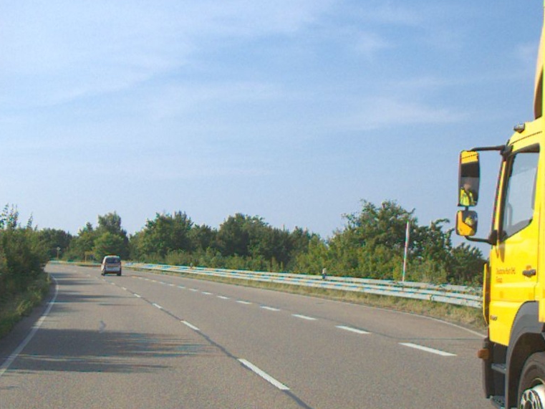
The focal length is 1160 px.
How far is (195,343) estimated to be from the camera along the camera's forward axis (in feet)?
69.4

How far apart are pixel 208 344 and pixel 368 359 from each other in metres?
3.61

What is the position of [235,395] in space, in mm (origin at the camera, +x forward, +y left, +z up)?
(13139, 412, -2068)

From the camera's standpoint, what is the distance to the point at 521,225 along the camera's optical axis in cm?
890

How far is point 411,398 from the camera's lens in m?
13.2

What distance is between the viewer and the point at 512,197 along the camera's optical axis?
29.5 ft

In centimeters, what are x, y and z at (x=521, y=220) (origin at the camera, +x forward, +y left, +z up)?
(886, -183, -12)

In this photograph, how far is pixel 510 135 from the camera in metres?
9.12

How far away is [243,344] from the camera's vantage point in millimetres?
21156

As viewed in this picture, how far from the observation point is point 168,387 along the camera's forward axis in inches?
547

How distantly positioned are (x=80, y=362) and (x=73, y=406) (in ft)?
16.2

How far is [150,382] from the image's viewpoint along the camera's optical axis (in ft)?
47.2

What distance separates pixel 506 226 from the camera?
881 centimetres

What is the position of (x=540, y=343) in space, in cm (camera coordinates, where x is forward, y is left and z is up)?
(899, -201, -101)
